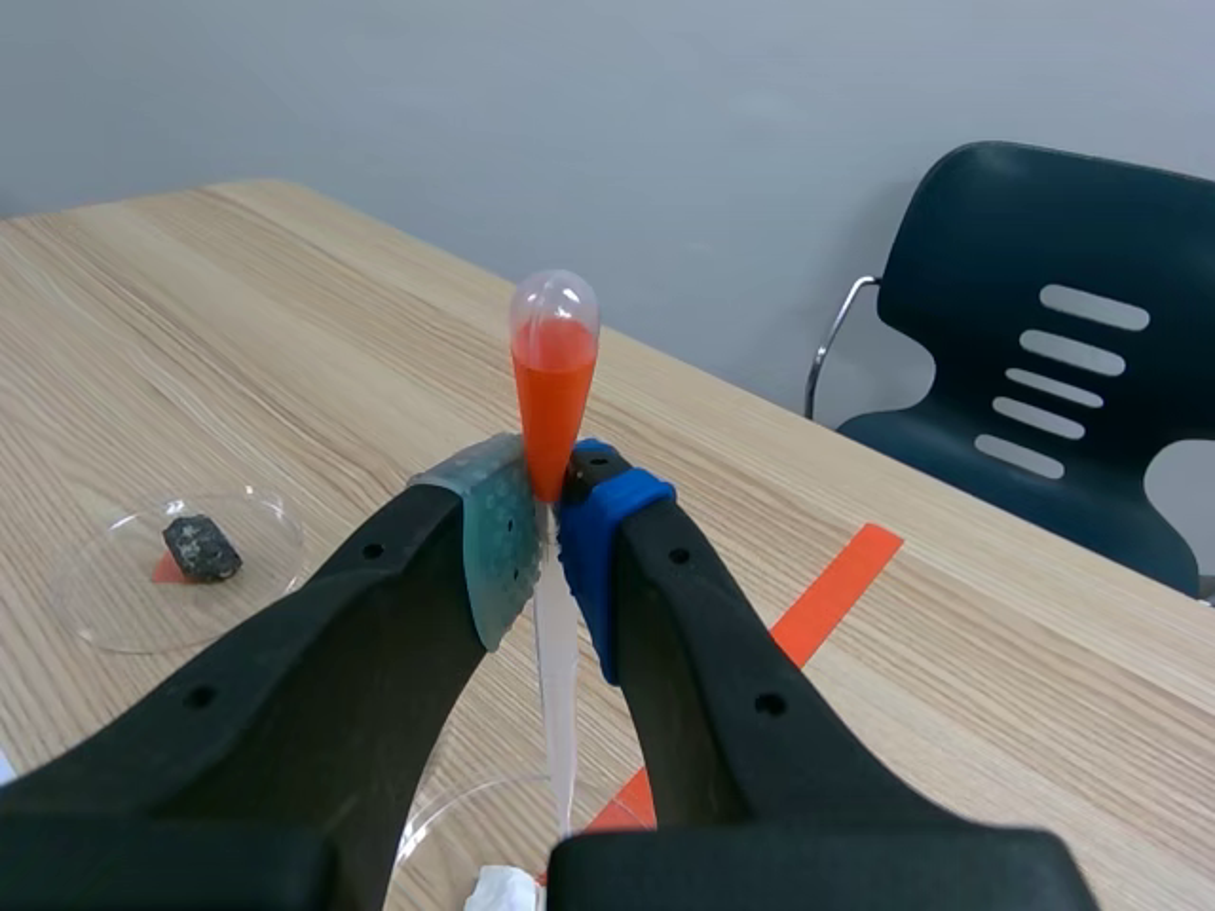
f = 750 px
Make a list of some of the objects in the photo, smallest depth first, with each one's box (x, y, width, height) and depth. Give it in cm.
clear petri dish: [391, 772, 251, 139]; 22.9 cm
clear petri dish: [51, 486, 253, 167]; 29.4 cm
black rock: [163, 514, 80, 69]; 29.4 cm
red tape strip: [585, 524, 319, 307]; 31.8 cm
dark plastic chair: [807, 142, 408, 454]; 81.8 cm

